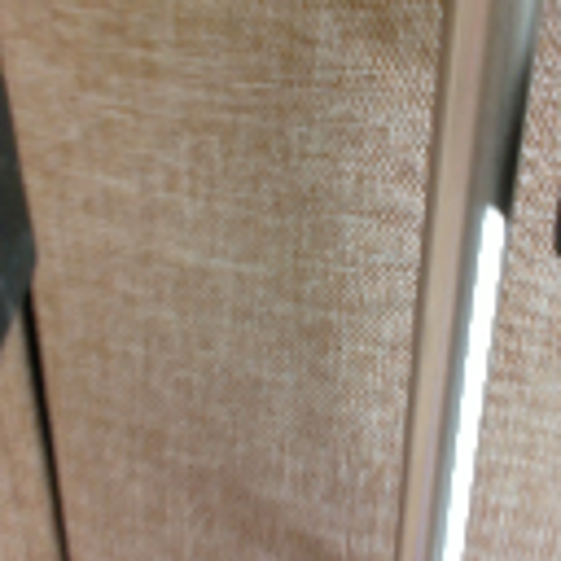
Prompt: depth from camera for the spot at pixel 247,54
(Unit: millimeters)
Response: ~110 millimeters

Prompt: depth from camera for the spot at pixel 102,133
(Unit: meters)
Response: ~0.122 meters

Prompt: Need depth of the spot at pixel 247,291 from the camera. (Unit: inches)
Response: ~4.9 inches

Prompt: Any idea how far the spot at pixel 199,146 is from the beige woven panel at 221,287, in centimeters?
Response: ~2.5 centimeters

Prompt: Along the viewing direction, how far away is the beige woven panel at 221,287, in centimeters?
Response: ~12.6 centimeters

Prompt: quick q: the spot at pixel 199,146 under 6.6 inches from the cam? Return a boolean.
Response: true

